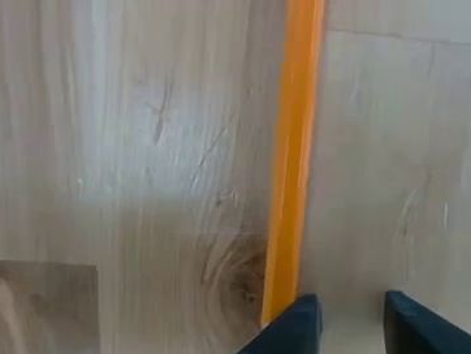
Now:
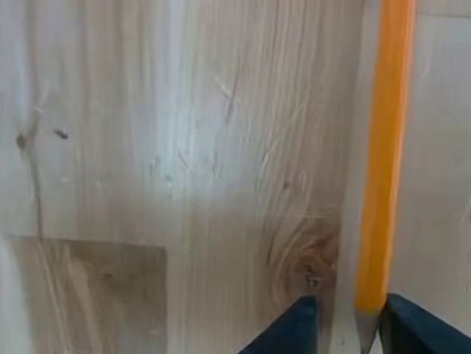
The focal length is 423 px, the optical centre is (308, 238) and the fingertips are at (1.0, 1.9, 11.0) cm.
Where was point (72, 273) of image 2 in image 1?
out of view
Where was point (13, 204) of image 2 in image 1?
out of view
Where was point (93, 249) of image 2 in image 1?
[18, 269]
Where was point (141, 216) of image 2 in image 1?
[68, 235]
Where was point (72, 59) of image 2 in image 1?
out of view
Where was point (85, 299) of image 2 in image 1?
[11, 321]
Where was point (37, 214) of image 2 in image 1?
out of view
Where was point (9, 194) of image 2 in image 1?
out of view
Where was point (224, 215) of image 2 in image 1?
[156, 233]
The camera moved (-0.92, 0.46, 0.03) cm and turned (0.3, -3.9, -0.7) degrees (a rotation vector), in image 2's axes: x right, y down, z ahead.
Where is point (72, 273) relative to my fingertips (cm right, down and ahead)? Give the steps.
Same point in image 1: out of view, so can't triangulate
Depth ≈ 10.6 cm
Right of the camera = (x − centre x) × depth / focal length = (72 − 308) × 10.6 / 423 = -5.9 cm
Down from the camera = (y − centre y) × depth / focal length = (273 − 238) × 10.6 / 423 = 0.9 cm
Offset = (right, down, depth) − fingertips = (-5.9, 0.9, 10.6) − (1.0, 1.9, 11.0) = (-6.9, -1.0, -0.4) cm
Between the fingers? no
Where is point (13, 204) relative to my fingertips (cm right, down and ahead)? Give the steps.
Same point in image 1: out of view, so can't triangulate
Depth ≈ 10.3 cm
Right of the camera = (x − centre x) × depth / focal length = (13 − 308) × 10.3 / 423 = -7.2 cm
Down from the camera = (y − centre y) × depth / focal length = (204 − 238) × 10.3 / 423 = -0.8 cm
Offset = (right, down, depth) − fingertips = (-7.2, -0.8, 10.3) − (1.0, 1.9, 11.0) = (-8.2, -2.7, -0.7) cm
Between the fingers? no
